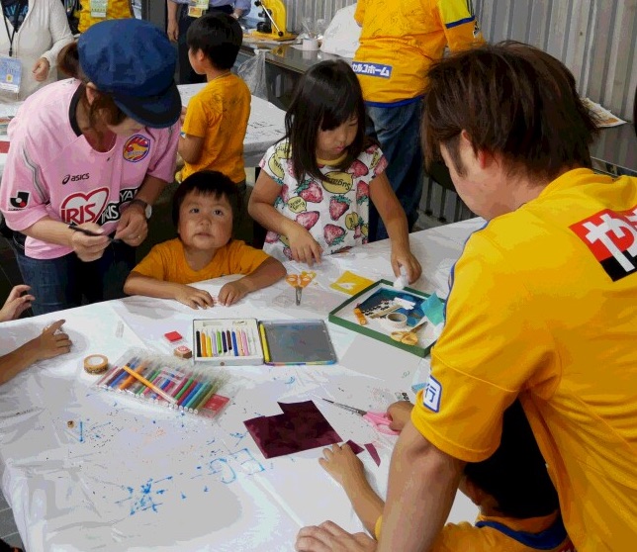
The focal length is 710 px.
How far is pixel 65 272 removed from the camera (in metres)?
2.02

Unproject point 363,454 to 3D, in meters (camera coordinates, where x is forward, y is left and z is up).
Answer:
(1.34, -0.09, -0.34)

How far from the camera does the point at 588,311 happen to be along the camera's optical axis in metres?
0.82

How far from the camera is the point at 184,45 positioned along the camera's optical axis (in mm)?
5805

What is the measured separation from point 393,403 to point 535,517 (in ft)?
1.50

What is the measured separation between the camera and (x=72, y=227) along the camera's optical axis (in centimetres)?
179

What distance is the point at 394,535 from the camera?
956 millimetres

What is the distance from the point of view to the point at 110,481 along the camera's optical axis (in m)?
1.23

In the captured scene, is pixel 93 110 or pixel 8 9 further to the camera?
pixel 8 9

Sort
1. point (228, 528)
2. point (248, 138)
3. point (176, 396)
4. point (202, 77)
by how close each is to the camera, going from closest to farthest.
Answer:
point (228, 528)
point (176, 396)
point (248, 138)
point (202, 77)

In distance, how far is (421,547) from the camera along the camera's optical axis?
0.95m

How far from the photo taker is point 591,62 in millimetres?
3576

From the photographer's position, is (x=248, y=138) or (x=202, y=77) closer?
(x=248, y=138)

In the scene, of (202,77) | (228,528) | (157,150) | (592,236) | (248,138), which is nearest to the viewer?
(592,236)

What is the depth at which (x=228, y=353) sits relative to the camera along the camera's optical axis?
1.60m

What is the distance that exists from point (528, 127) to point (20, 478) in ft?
3.34

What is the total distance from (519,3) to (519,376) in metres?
3.47

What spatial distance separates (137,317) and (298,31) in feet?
15.2

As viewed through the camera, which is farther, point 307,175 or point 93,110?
point 307,175

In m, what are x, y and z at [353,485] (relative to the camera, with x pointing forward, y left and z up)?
(1.23, -0.06, -0.37)

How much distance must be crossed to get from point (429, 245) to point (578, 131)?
4.10 ft

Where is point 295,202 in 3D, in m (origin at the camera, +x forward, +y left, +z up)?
(2.31, 0.08, 0.24)

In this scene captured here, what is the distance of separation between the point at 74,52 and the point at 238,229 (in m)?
1.86
